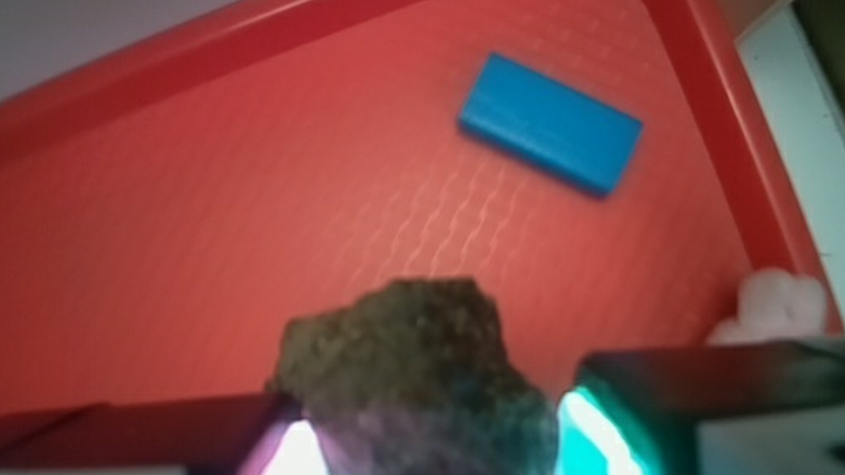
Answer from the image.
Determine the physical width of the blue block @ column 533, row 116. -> 3.1 cm
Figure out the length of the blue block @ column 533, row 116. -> around 6.3 cm
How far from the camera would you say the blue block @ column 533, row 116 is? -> Maybe 20.1 cm.
